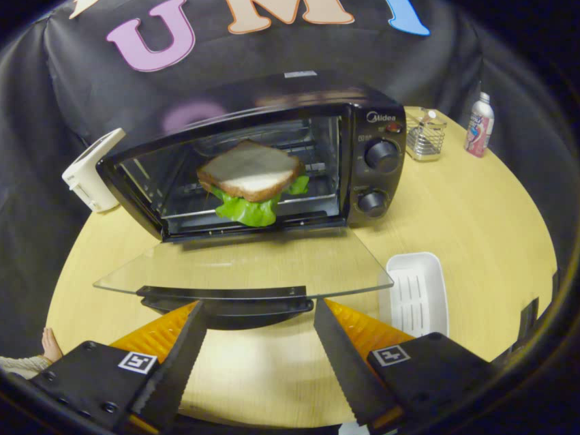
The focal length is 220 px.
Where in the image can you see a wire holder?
(424,136)

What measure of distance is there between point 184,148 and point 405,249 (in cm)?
41.3

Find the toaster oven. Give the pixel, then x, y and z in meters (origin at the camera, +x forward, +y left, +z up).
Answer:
(255,159), at (0.279, 0.044, 0.087)

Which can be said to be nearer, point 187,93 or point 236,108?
point 236,108

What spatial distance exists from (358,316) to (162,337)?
10.8 cm

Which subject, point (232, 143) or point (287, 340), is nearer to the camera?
point (287, 340)

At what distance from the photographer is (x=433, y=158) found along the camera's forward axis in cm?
40.2

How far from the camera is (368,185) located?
24.0 cm

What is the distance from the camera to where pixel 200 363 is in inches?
8.10

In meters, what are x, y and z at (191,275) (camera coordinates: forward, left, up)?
(0.295, 0.143, -0.098)

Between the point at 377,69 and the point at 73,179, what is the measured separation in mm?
893

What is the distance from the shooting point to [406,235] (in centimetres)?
30.1

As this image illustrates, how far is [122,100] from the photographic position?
0.481 metres

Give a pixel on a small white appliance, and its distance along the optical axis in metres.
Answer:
[89,170], 0.335 metres

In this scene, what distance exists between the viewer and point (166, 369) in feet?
0.189

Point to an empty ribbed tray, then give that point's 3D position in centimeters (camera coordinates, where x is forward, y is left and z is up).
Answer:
(418, 292), at (22.1, -15.7, -9.9)

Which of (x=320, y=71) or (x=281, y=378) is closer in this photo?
(x=281, y=378)

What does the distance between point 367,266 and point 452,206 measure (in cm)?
22.0

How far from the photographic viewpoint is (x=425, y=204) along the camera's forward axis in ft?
1.094

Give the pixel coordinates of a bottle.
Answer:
(480,127)

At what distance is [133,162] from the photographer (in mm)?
224

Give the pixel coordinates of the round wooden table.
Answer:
(486,223)

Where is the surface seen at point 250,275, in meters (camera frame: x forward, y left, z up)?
(0.288, 0.052, -0.089)
